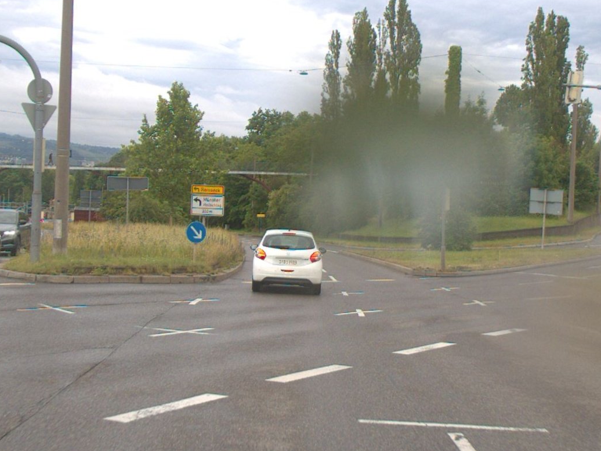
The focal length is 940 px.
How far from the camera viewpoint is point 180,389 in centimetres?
887

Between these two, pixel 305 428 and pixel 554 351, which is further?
pixel 554 351

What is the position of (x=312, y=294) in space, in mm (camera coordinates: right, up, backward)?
(294, -1566, -22233)

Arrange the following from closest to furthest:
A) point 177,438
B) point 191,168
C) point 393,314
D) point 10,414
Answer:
point 177,438 → point 10,414 → point 393,314 → point 191,168

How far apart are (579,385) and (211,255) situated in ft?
63.9

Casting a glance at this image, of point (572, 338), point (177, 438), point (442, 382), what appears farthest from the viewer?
point (572, 338)

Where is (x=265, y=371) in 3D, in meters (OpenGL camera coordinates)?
(-0.38, -1.50, -10.06)

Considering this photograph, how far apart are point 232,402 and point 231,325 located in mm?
6701

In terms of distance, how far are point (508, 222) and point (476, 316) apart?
2190 inches

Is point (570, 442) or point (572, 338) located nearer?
point (570, 442)

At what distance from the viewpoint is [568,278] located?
116 ft

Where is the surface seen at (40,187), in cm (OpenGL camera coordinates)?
(-632, 87, -2280)

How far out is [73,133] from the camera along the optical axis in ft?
85.3

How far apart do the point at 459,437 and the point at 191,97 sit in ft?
198

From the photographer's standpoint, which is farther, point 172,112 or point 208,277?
point 172,112

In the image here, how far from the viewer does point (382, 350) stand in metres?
12.2

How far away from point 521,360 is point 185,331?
4894 millimetres

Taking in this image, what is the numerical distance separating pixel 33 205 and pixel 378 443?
1758cm

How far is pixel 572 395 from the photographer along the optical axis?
9.18m

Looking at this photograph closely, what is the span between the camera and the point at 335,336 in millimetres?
13976

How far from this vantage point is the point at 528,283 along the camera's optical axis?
3210 centimetres

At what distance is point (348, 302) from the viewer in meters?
20.6

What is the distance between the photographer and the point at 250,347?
12038 millimetres
